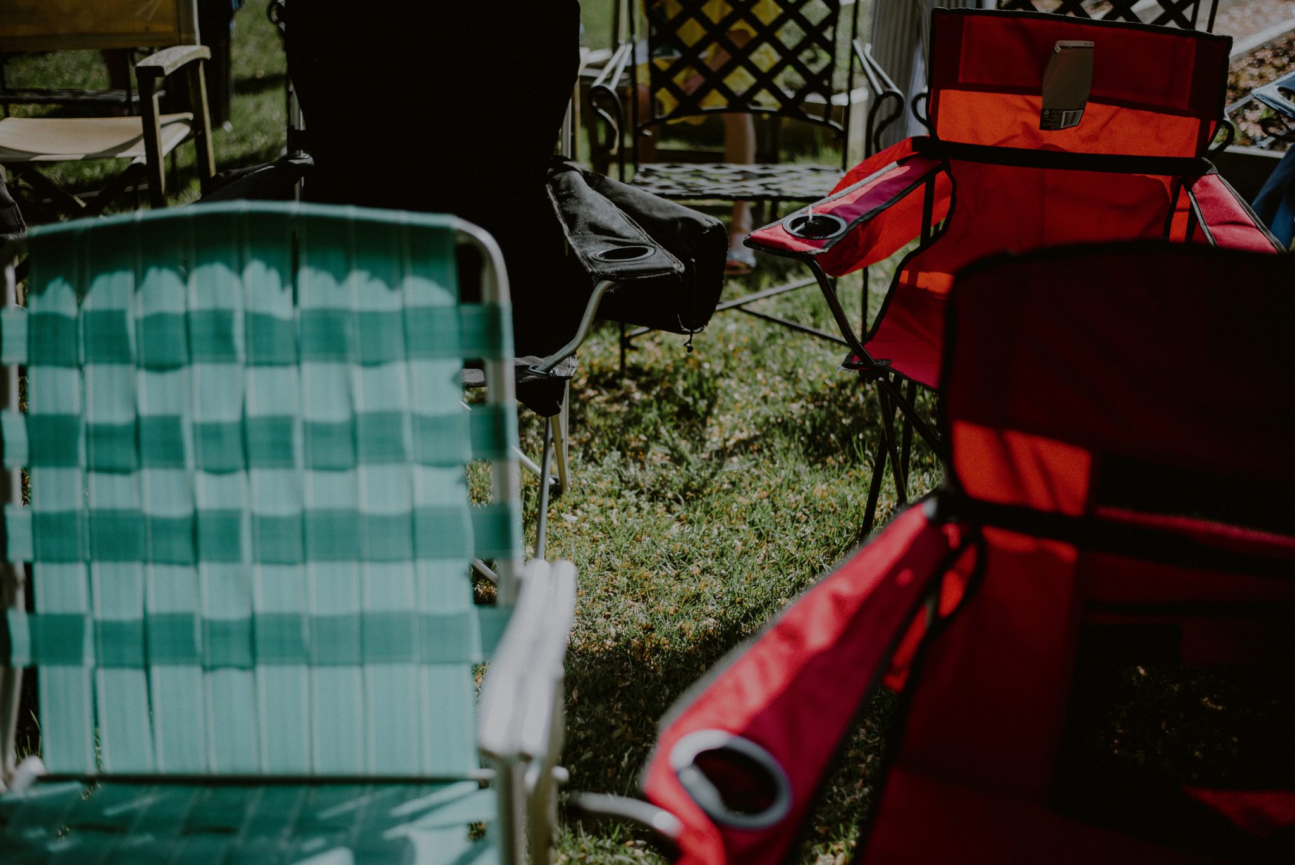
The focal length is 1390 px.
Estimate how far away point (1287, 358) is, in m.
1.288
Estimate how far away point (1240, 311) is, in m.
1.294
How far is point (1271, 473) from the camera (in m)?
1.314
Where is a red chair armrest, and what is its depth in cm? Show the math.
Location: (865, 212)
Edge pixels: (754, 248), (943, 168)
Apparent size = sqrt((943 - 754)^2 + (248 - 168)^2) = 205 px
Physical size ≈ 28.8 cm
Distance from the camera = focal length * physical size / apparent size = 1390 * 28.8 / 205 = 195.3 cm
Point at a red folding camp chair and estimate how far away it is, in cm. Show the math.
Location: (1019, 176)
Edge pixels: (829, 305), (1225, 37)
Apparent size = sqrt((1225 - 829)^2 + (305 - 37)^2) = 478 px
Physical size ≈ 68.4 cm
Distance from the camera = focal length * physical size / apparent size = 1390 * 68.4 / 478 = 198.9 cm
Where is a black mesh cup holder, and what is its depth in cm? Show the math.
Location: (732, 778)
Edge pixels: (675, 745), (786, 814)
Apparent size = sqrt((786 - 675)^2 + (814 - 745)^2) = 131 px
Physical size ≈ 11.0 cm
Distance from the camera = focal length * physical size / apparent size = 1390 * 11.0 / 131 = 116.7 cm
